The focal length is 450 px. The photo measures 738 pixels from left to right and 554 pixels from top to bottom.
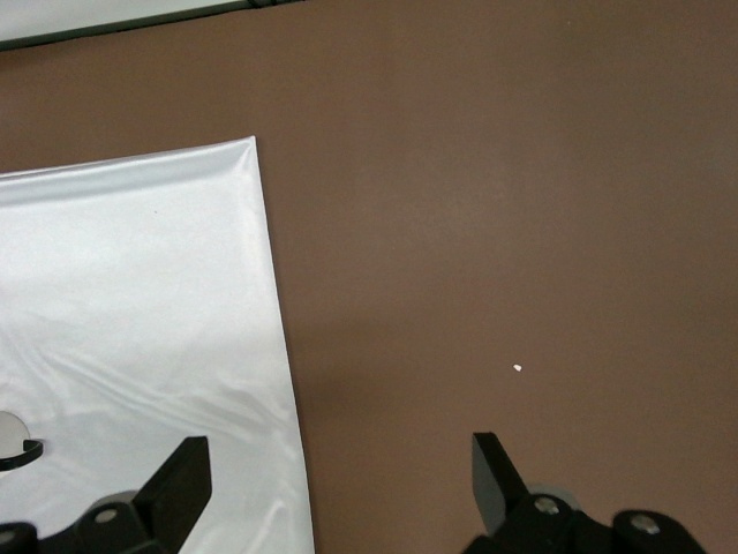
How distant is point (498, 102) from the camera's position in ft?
1.907

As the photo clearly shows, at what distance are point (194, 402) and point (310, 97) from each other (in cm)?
44.0

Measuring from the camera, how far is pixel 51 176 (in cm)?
60.4

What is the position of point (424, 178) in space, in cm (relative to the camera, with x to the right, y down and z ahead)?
(7.0, -13.2, 58.8)

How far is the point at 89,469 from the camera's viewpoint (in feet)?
2.012

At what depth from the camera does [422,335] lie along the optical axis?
1.949 ft

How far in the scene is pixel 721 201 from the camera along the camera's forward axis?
0.575 metres

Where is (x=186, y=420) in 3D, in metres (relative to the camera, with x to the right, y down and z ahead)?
(-0.254, 0.194, 0.608)

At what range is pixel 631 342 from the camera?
58.5 cm

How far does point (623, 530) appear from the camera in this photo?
0.095m

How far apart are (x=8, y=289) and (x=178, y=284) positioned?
23.8 cm

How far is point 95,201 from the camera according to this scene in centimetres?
60.3

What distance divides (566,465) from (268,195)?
1.766 feet

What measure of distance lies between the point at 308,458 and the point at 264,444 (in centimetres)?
6.3
